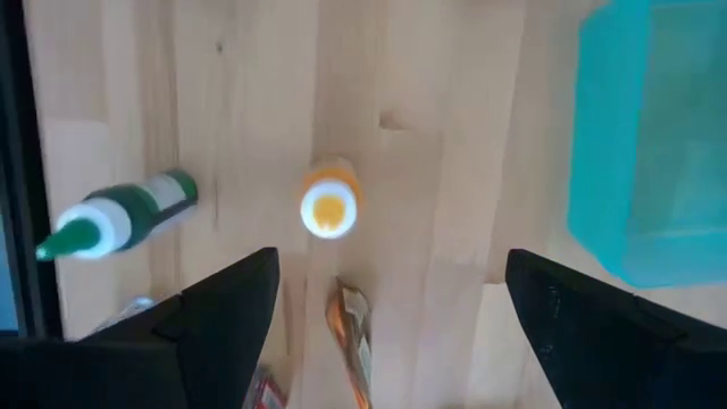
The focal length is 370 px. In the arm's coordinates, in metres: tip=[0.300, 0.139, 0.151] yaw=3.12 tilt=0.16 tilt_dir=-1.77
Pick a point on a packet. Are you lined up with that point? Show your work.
Packet: at (350, 335)
Spot straight below the gripper: (370, 181)
Error right in the image ≈ -0.014 m
Error up in the image ≈ -0.078 m
Image right, in the arm's axes = (cos(yaw), sin(yaw)) = (cos(3.12), sin(3.12)) = (-1.000, 0.022)
Image up, in the arm's axes = (-sin(yaw), cos(yaw)) = (-0.022, -1.000)
Move = error right · image right + error up · image up = -0.014 · (-1.000, 0.022) + (-0.078) · (-0.022, -1.000) = (0.016, 0.078) m
Goal = tip + move = (0.300, 0.139) + (0.016, 0.078) = (0.316, 0.217) m
Distance to move = √(0.016² + 0.078²) = 0.080 m
Lined up (within 0.02 m)? 0.080 ≥ 0.02, so no
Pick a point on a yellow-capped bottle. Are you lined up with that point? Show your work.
Yellow-capped bottle: at (329, 207)
Spot straight below the gripper: (370, 181)
Error right in the image ≈ -0.023 m
Error up in the image ≈ 0.003 m
Image right, in the arm's axes = (cos(yaw), sin(yaw)) = (cos(3.12), sin(3.12)) = (-1.000, 0.022)
Image up, in the arm's axes = (-sin(yaw), cos(yaw)) = (-0.022, -1.000)
Move = error right · image right + error up · image up = -0.023 · (-1.000, 0.022) + 0.003 · (-0.022, -1.000) = (0.023, -0.004) m
Goal = tip + move = (0.300, 0.139) + (0.023, -0.004) = (0.323, 0.135) m
Distance to move = √(0.023² + (-0.004)²) = 0.023 m
Lined up (within 0.02 m)? 0.023 ≥ 0.02, so no
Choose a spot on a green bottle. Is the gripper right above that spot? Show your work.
Green bottle: at (125, 216)
Spot straight below the gripper: (370, 181)
Error right in the image ≈ -0.128 m
Error up in the image ≈ -0.005 m
Image right, in the arm's axes = (cos(yaw), sin(yaw)) = (cos(3.12), sin(3.12)) = (-1.000, 0.022)
Image up, in the arm's axes = (-sin(yaw), cos(yaw)) = (-0.022, -1.000)
Move = error right · image right + error up · image up = -0.128 · (-1.000, 0.022) + (-0.005) · (-0.022, -1.000) = (0.128, 0.002) m
Goal = tip + move = (0.300, 0.139) + (0.128, 0.002) = (0.428, 0.141) m
Distance to move = √(0.128² + 0.002²) = 0.128 m
Lined up (within 0.02 m)? 0.128 ≥ 0.02, so no
